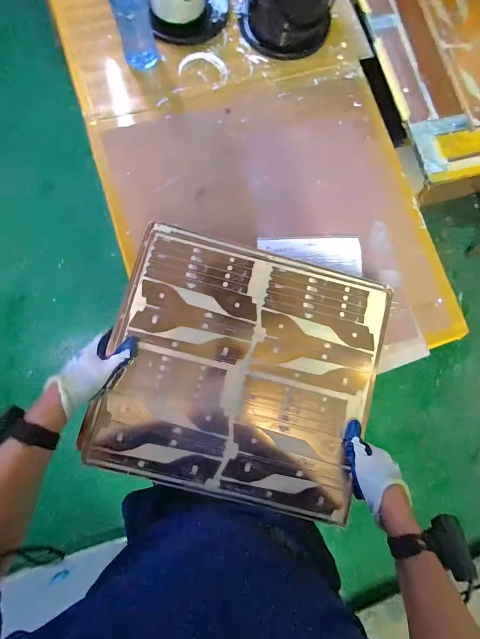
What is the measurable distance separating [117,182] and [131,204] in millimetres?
51

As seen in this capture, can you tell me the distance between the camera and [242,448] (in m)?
0.52

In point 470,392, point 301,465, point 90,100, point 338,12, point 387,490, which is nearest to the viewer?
point 387,490

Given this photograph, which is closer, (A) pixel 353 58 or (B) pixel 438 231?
(A) pixel 353 58

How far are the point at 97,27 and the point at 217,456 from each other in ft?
3.20

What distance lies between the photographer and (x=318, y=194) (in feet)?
2.14

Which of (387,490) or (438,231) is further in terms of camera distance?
(438,231)

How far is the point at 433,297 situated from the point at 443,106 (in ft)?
1.54

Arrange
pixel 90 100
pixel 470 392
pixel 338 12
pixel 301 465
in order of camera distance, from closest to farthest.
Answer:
pixel 301 465, pixel 90 100, pixel 338 12, pixel 470 392

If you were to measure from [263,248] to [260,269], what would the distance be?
0.11 metres

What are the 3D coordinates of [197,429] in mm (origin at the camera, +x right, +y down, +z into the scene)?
(-71, 181, 522)

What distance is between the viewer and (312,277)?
0.55 m

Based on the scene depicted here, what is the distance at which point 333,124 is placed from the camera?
0.67m

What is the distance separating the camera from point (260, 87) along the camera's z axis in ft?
2.22

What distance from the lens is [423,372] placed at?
4.816 feet

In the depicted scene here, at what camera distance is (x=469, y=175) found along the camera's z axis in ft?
2.27

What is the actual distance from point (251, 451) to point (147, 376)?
0.21 meters

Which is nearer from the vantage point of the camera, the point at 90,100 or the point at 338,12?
the point at 90,100

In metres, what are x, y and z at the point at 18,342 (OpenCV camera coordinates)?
(-1.060, 0.108, 1.499)

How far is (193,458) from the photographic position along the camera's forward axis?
518 mm

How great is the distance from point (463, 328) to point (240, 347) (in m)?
0.48

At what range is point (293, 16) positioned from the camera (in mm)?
631

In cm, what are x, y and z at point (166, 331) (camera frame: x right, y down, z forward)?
(-12.4, 2.0, 53.1)
